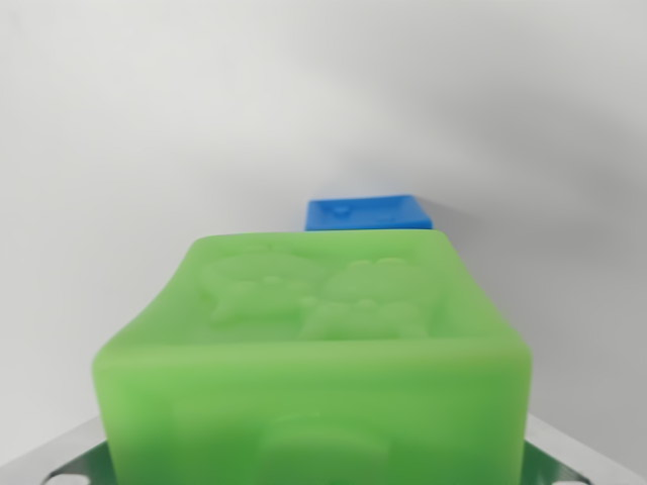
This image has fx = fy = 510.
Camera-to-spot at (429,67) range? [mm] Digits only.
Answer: 242
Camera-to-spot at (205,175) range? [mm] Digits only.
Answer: 257
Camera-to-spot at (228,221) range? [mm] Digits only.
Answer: 264
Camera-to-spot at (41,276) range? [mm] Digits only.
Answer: 273
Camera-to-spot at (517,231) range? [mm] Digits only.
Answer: 264
